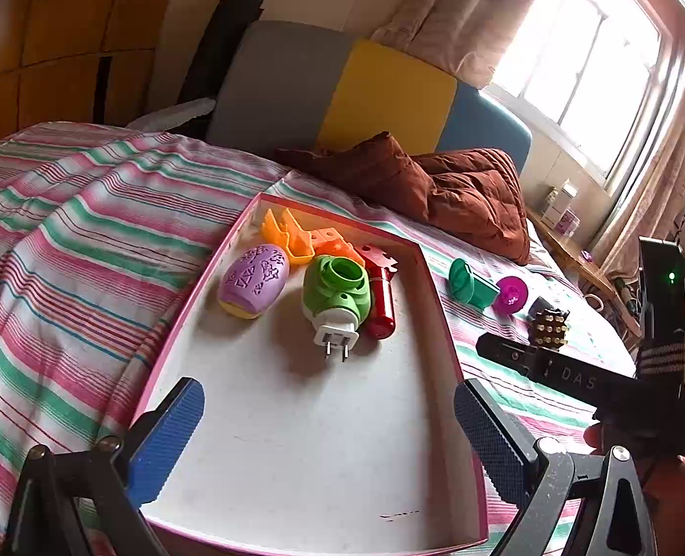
Q: How much distance separates the camera from the red tube? In centimeters, please. If something is missing from the image, reply "missing".
A: 24.3cm
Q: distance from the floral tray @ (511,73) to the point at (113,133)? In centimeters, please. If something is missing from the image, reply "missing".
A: missing
Q: is the point at (395,540) further away than 30cm from cam
True or false?
A: false
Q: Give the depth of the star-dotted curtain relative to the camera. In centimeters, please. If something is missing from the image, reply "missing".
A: missing
Q: How far is the green plug from me, looking through this camera? In centimeters, please. If something is missing from the image, reply "missing".
A: 21.3cm
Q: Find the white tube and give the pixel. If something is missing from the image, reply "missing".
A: missing
Q: what depth is the small boxes @ (559,209) at
In centimeters, please. If something is missing from the image, reply "missing".
A: 104.8cm
Q: How far away does the point at (151,360) sit from the point where this was shot? In centimeters, please.
A: 14.5cm
